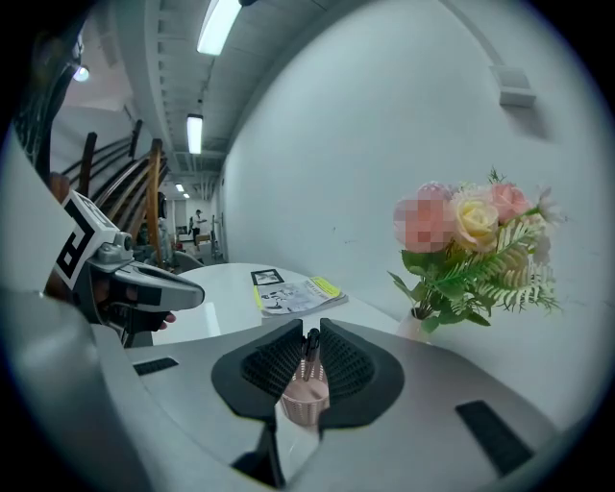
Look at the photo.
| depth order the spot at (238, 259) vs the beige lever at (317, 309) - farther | not in frame |
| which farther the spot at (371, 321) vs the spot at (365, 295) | the spot at (365, 295) |
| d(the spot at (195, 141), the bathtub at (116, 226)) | no bathtub visible |
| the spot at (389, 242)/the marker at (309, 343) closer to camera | the marker at (309, 343) |
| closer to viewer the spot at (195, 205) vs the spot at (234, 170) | the spot at (234, 170) |
